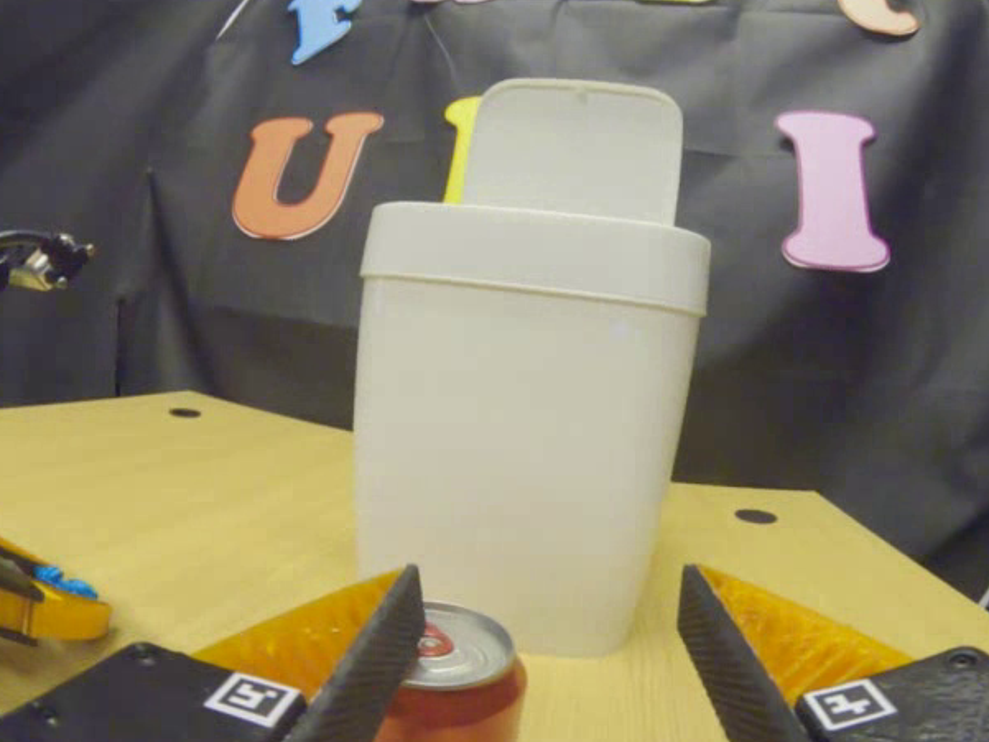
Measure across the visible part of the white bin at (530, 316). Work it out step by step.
Actual span ~ 18.1 cm
Opposite edges: (359, 353), (688, 377)
Span in pixels = sqrt((688 - 359)**2 + (377 - 353)**2) = 330 px
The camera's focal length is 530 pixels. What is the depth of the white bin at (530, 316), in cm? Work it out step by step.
Distance from the camera = focal length * actual span / span in pixels = 530 * 18.1 / 330 = 29.1 cm
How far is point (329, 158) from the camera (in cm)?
87.1
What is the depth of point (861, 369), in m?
0.709
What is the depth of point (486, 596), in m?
0.287
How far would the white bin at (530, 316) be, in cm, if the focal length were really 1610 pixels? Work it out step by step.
Distance from the camera = focal length * actual span / span in pixels = 1610 * 18.1 / 330 = 88.3 cm
